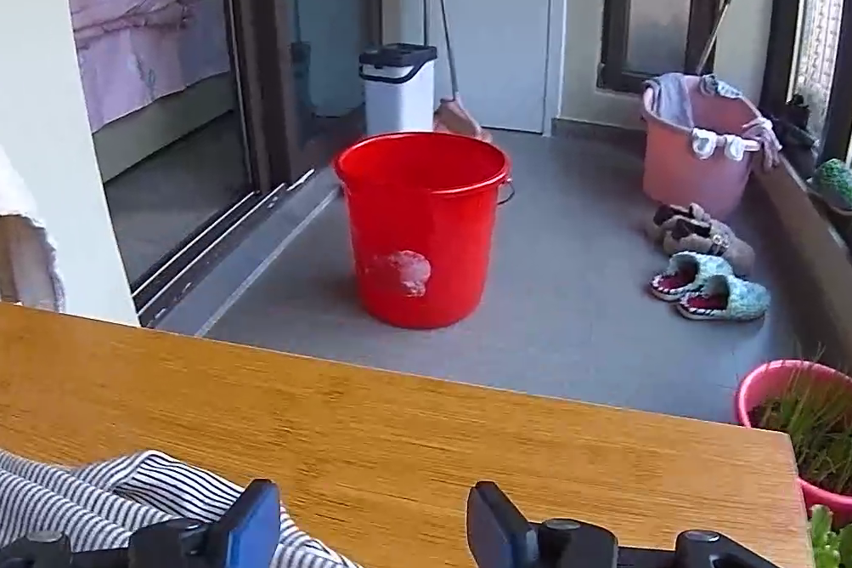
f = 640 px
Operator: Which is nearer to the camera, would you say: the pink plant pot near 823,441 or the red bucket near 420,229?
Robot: pink plant pot
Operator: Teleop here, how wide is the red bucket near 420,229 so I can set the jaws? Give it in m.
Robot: 0.277
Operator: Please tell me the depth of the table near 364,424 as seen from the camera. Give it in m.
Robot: 0.334
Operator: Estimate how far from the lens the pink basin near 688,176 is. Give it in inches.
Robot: 63.6
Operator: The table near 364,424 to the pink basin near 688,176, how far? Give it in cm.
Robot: 166.2
